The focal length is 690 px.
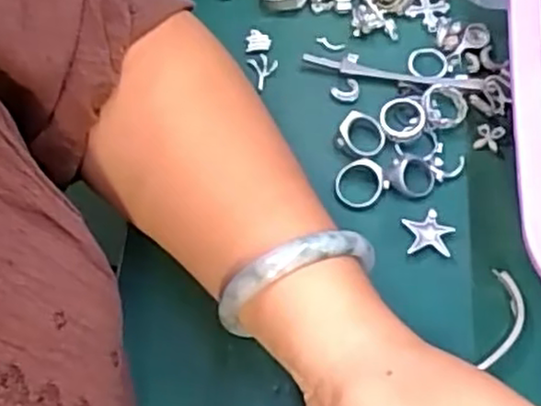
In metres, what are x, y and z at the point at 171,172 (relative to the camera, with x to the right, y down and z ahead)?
(-0.041, -0.012, 0.282)

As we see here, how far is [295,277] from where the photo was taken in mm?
261

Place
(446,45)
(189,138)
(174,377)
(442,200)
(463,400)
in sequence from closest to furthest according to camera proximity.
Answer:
(463,400) → (189,138) → (174,377) → (442,200) → (446,45)

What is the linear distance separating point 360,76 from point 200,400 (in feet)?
0.622

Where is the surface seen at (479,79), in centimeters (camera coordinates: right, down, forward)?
(11.2, -6.6, 37.8)

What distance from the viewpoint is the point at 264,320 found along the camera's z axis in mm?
272

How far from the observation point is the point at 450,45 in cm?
39.0

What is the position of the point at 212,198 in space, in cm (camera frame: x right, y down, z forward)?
(-2.4, -0.2, 27.8)

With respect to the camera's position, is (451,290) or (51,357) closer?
(51,357)

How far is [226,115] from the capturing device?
0.300 metres

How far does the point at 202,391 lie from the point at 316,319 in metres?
0.090

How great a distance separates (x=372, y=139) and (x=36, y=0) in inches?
7.32

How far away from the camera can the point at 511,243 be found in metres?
0.339

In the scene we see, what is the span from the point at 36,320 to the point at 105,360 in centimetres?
3.8

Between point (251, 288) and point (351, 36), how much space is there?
7.35 inches

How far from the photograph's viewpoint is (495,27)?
390 mm

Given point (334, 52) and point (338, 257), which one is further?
point (334, 52)

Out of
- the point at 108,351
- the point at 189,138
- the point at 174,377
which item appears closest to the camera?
the point at 108,351

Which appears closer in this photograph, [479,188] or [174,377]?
[174,377]

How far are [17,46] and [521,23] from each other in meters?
0.210

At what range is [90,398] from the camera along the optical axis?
0.242 m

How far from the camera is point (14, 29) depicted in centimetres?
24.0

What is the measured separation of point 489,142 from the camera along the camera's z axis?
14.44 inches
